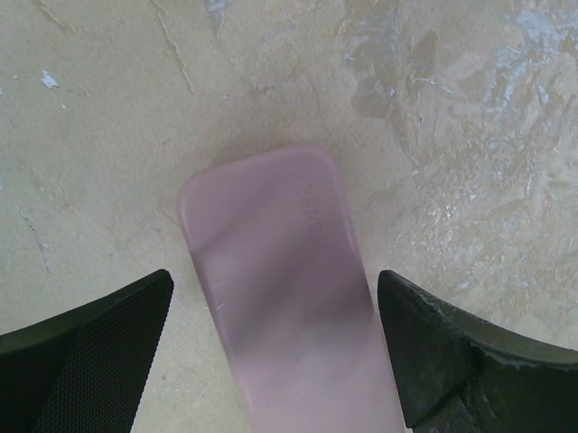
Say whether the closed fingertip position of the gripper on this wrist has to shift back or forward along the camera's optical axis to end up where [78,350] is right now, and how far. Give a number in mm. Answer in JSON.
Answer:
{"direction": "back", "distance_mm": 66}

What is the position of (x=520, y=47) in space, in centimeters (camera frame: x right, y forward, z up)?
(10.6, 16.1, 8.0)

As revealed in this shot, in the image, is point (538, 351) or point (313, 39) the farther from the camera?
point (313, 39)

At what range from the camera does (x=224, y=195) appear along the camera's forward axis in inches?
5.49

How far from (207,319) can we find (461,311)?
4.96 inches

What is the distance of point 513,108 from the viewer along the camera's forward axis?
0.166 m

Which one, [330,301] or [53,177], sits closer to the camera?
[330,301]

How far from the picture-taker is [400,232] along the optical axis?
0.575 feet

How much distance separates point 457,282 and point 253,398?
11.6 cm

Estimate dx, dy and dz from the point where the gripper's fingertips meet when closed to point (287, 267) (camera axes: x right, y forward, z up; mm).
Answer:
(6, -6, 6)

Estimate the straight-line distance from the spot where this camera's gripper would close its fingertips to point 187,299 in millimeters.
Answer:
57

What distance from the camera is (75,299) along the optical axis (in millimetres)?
177

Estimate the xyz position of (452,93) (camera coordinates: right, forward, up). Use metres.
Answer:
(0.075, 0.164, 0.059)

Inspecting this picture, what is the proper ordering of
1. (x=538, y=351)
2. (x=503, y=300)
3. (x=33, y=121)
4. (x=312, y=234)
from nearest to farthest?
(x=538, y=351) < (x=312, y=234) < (x=33, y=121) < (x=503, y=300)

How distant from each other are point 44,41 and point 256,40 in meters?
0.094

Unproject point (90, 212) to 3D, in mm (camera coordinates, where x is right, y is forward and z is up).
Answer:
(-99, 169, 3)

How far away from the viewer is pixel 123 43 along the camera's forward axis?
156 mm

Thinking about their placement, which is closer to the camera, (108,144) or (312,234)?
(312,234)

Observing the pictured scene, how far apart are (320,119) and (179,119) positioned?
66 millimetres

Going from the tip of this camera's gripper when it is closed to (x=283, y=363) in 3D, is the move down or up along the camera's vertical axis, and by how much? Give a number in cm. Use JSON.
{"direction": "down", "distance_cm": 3.6}

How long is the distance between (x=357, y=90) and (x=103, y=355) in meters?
0.144

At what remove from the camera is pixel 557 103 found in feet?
0.546

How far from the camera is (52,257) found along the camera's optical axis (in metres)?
0.173

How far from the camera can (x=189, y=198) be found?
140mm

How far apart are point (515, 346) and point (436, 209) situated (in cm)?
10.9

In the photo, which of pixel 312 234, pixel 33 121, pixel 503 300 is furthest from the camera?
pixel 503 300

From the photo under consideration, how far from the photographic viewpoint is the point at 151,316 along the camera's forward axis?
0.126 meters
